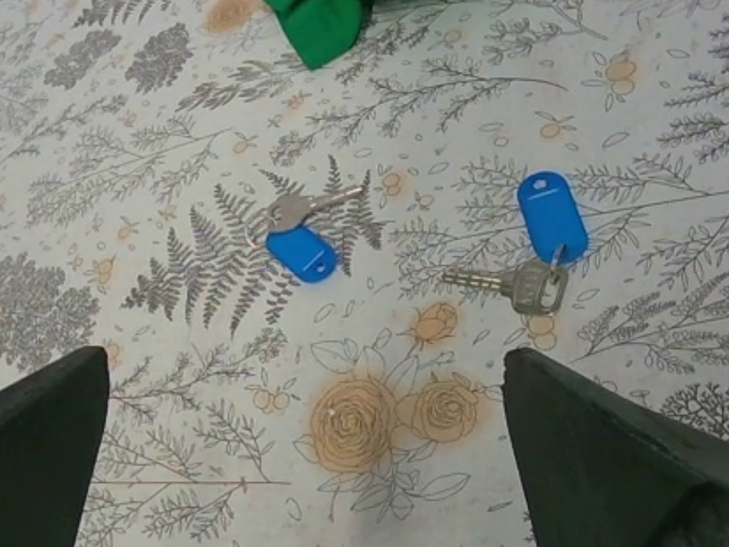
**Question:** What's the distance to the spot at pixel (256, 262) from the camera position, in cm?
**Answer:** 35.9 centimetres

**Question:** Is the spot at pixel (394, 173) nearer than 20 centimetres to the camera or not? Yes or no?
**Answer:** no

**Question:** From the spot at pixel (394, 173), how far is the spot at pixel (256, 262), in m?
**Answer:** 0.084 metres

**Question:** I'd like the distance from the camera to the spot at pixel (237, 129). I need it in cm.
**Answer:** 41.3 centimetres

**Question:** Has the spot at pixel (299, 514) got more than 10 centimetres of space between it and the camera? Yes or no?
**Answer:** yes

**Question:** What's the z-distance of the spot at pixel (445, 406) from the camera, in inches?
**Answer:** 11.2 inches

